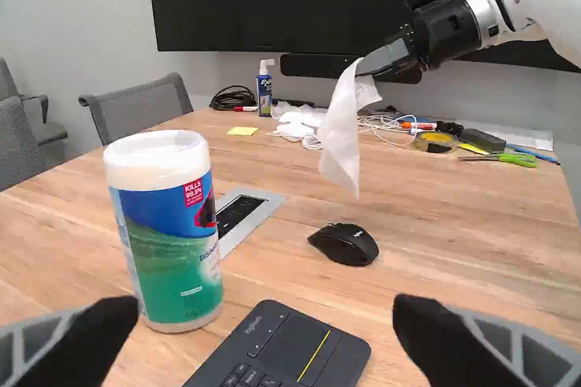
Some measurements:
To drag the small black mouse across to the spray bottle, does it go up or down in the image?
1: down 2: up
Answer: 2
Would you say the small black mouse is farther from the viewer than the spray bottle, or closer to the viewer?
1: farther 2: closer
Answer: 2
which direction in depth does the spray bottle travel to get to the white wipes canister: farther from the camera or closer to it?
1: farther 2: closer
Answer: 2
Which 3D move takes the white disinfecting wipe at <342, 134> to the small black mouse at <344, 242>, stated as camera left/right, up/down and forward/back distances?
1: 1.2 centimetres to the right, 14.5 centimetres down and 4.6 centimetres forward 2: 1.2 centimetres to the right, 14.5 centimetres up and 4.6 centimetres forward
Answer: 1
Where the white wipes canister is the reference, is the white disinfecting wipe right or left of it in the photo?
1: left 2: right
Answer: 2
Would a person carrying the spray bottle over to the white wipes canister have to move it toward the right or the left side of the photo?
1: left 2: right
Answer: 1
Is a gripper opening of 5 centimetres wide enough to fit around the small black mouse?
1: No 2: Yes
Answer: 1
